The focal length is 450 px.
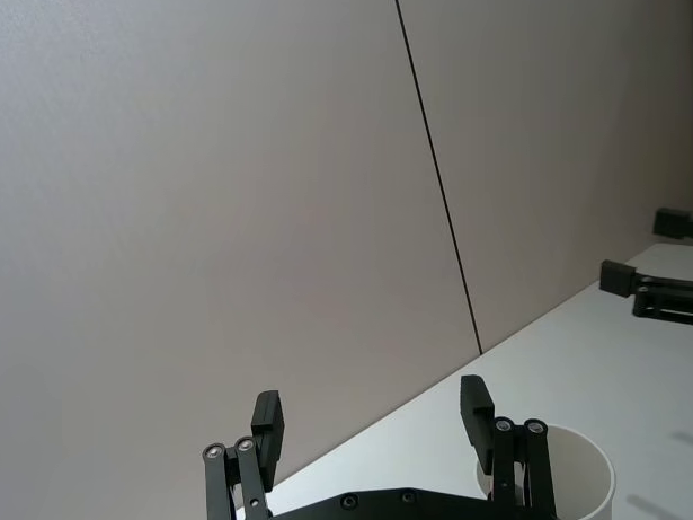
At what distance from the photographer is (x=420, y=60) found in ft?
1.701

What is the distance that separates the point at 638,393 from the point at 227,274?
464mm

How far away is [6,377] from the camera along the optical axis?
14.81 inches

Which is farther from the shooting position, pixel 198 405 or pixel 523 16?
pixel 523 16

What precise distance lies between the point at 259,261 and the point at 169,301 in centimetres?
9.5

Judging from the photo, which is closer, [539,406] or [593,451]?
[593,451]

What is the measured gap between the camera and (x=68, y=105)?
36.9 cm

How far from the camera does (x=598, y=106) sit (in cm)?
67.2

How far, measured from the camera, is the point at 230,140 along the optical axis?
43.2 cm

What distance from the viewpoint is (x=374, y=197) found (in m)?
0.516

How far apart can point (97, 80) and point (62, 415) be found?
0.296 meters

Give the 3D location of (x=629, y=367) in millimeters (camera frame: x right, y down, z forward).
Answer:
(339, 128, 526)

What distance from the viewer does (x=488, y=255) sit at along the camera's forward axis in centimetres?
61.1

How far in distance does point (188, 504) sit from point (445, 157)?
487mm

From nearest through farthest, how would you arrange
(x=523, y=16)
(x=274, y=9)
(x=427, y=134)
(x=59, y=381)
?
(x=59, y=381), (x=274, y=9), (x=427, y=134), (x=523, y=16)

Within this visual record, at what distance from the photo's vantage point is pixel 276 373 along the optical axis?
0.490m

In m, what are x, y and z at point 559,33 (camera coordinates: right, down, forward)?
(0.301, -0.321, 0.613)

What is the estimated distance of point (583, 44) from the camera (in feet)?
2.089

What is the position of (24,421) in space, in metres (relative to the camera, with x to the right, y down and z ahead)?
(-0.279, 0.139, 0.387)

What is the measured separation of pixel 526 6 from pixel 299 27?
33.3cm

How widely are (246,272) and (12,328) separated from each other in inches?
7.91

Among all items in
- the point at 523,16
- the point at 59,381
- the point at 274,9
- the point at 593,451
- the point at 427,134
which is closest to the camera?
the point at 593,451
